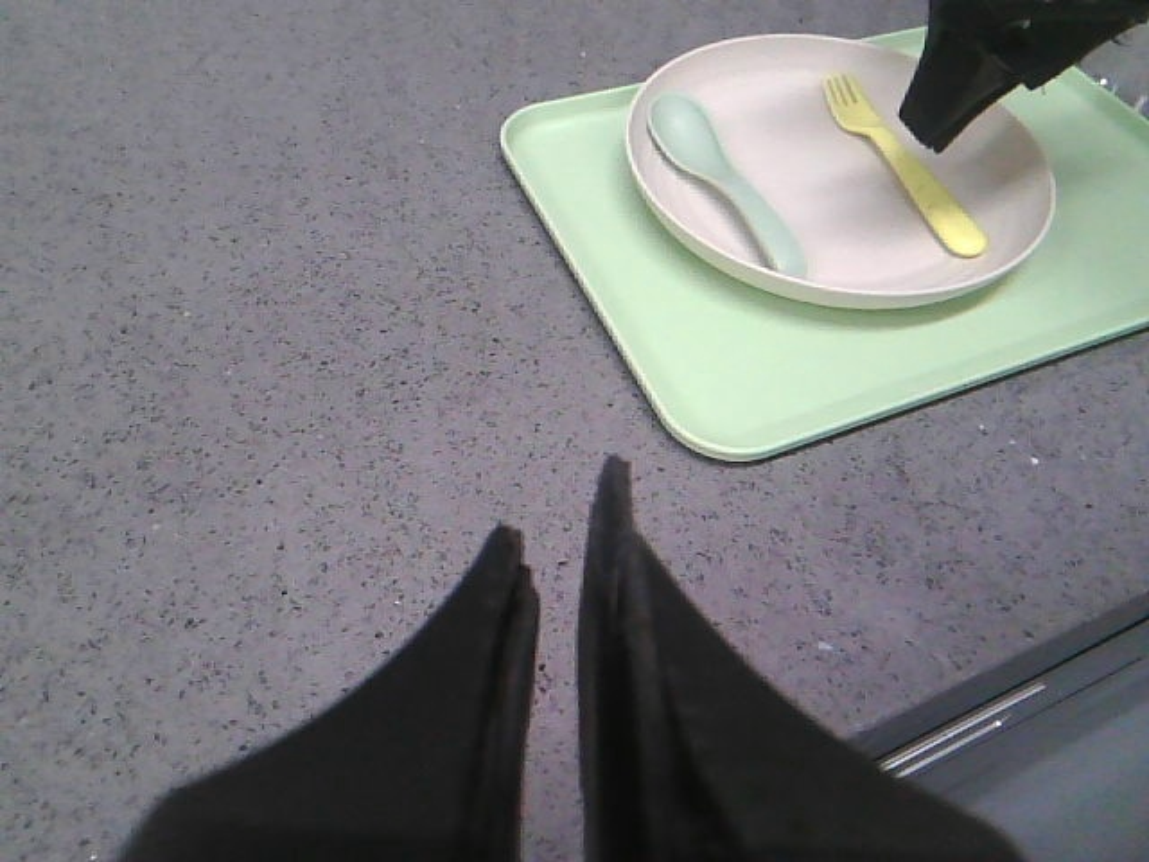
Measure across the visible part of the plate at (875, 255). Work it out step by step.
Real size ≈ 22.0 cm
Opposite edges: (628, 137), (1053, 208)
Size in pixels = sqrt((1053 - 628)^2 + (208 - 137)^2) = 431 px
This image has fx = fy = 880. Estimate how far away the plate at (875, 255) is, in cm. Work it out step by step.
Depth = focal length * real size / size in pixels = 880 * 22.0 / 431 = 44.9 cm
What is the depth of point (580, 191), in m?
0.484
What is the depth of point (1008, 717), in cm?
31.1
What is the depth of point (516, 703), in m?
0.102
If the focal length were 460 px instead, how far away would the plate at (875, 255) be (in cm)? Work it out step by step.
Depth = focal length * real size / size in pixels = 460 * 22.0 / 431 = 23.5 cm
